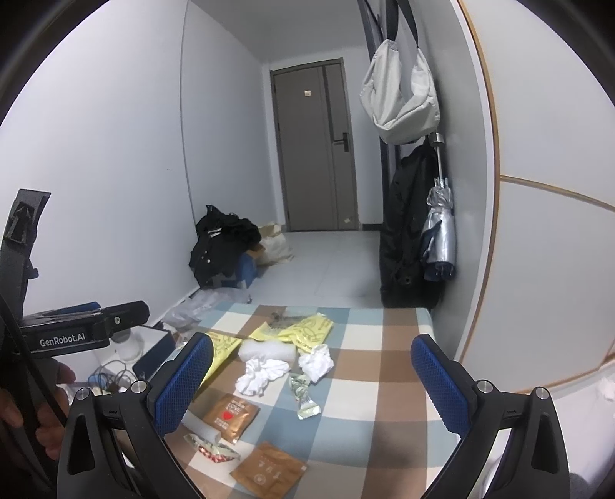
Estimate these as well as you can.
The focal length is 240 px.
**Question:** For the surface at (311, 250) and the surface at (202, 126), whose distance to the camera is larger?
**Answer:** the surface at (311, 250)

**Question:** What's the straight distance from the surface at (339, 146) over to the surface at (202, 126)?
**Answer:** roughly 1.45 m

**Question:** depth check: the surface at (191, 90) vs the surface at (253, 91), which is farther
**Answer:** the surface at (253, 91)

